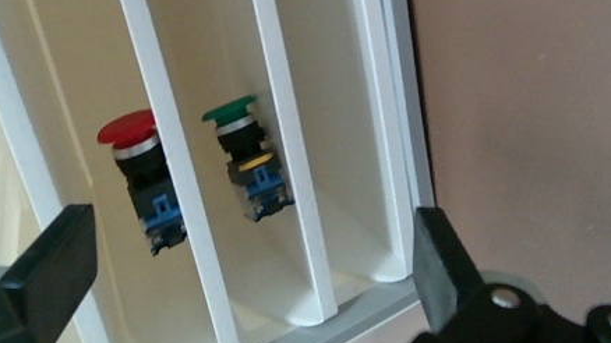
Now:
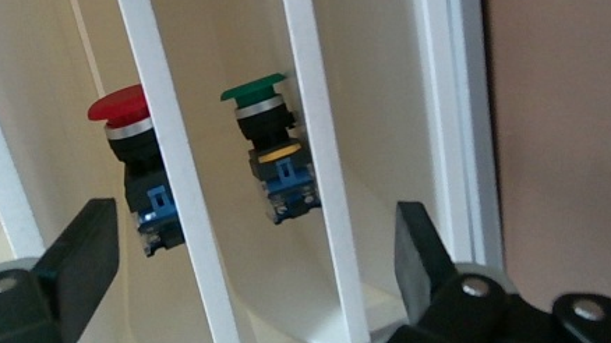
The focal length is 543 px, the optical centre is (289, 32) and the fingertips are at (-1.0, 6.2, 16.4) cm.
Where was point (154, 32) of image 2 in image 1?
[161, 68]
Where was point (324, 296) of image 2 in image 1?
[294, 280]
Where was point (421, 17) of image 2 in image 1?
[366, 45]
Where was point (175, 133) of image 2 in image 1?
[179, 148]
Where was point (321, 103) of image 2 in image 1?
[292, 118]
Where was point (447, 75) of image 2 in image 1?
[387, 89]
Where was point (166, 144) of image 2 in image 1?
[172, 158]
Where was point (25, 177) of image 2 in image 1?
[60, 192]
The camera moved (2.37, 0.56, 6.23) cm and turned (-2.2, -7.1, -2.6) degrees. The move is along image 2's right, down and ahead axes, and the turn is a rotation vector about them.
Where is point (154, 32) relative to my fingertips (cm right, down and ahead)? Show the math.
In image 1: (161, 68)
Lens distortion: small
Corrected for the turn = (161, 68) rotated by (2.2, 7.1, 2.6) degrees = (230, 42)
Parallax in x = 230 − 154 = 76 px
Pixels from centre = 230 − 289 = -59 px
Depth = (focal length × move right − pixels from centre × move ahead) / parallax = (543 × 2.37 − (-59) × 6.23) / 76 = (1286.91 − (-367.57)) / 76 = 1654.48 / 76 = 21.8 cm
Right of the camera = (x − centre x) × depth / focal length = (154 − 289) × 21.8 / 543 = -5.4 cm
Down from the camera = (y − centre y) × depth / focal length = (32 − 32) × 21.8 / 543 = 0.0 cm
From the fingertips = (right, down, depth) − fingertips = (-5.4, 0.0, 21.8) − (-1.0, 6.2, 16.4) = (-4.4, -6.2, 5.4) cm
Between the fingers? no
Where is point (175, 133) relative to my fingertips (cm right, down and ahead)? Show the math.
In image 1: (179, 148)
Lens distortion: small
Corrected for the turn = (179, 148) rotated by (2.2, 7.1, 2.6) degrees = (244, 121)
Parallax in x = 244 − 175 = 69 px
Pixels from centre = 244 − 289 = -45 px
Depth = (focal length × move right − pixels from centre × move ahead) / parallax = (543 × 2.37 − (-45) × 6.23) / 69 = (1286.91 − (-280.35)) / 69 = 1567.26 / 69 = 22.7 cm
Right of the camera = (x − centre x) × depth / focal length = (175 − 289) × 22.7 / 543 = -4.8 cm
Down from the camera = (y − centre y) × depth / focal length = (133 − 32) × 22.7 / 543 = 4.2 cm
From the fingertips = (right, down, depth) − fingertips = (-4.8, 4.2, 22.7) − (-1.0, 6.2, 16.4) = (-3.8, -2.0, 6.3) cm
Between the fingers? no
